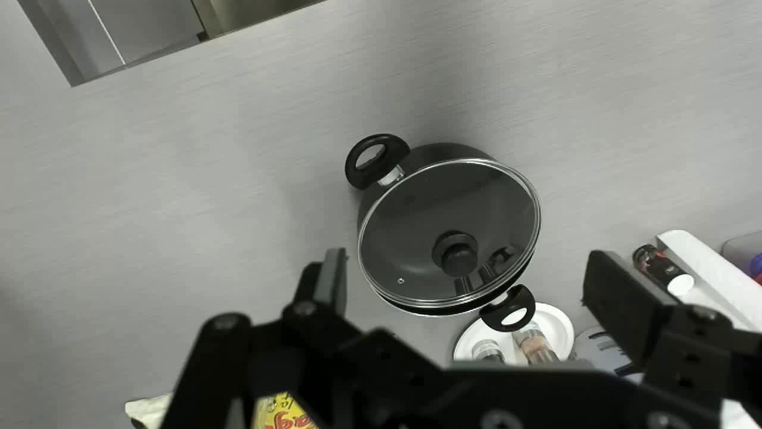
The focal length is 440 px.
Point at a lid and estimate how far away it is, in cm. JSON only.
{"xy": [411, 230], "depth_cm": 57.5}
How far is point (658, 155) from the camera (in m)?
0.669
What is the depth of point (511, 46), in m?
0.572
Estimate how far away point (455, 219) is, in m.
0.570
